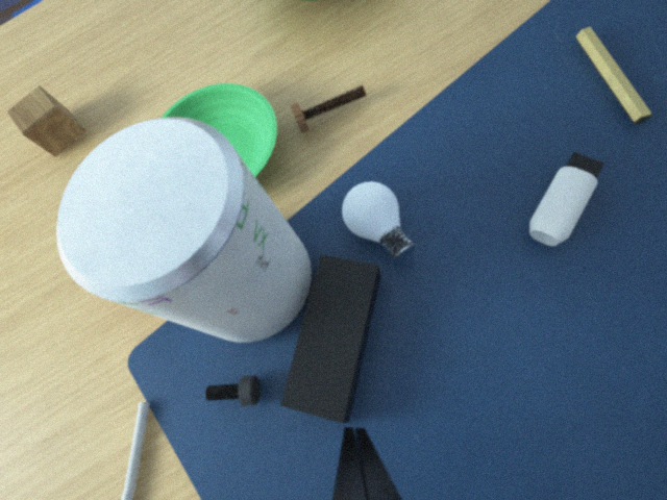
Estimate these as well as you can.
Query: I want to know how far the block at (332, 339) is from the camera.
(A) 209 mm (B) 114 mm
Result: A
Query: From where this photo was taken, how far away is the can at (182, 232)?
(A) 251 mm (B) 140 mm
Result: B
Query: Distance of the bulb at (376, 218) from the lens?
(A) 443 mm (B) 219 mm (C) 312 mm
Result: B
Query: In this picture, how far from the camera is the plug at (565, 200)?
(A) 106 mm (B) 432 mm (C) 214 mm (D) 871 mm
Result: C
Query: Estimate the distance between the camera and the bolt at (235, 392).
(A) 218 mm (B) 351 mm
Result: A
Query: Estimate the real-world distance between the block at (332, 339) and the plug at (565, 200).
(A) 66 mm (B) 31 mm (C) 139 mm (D) 15 mm
Result: C
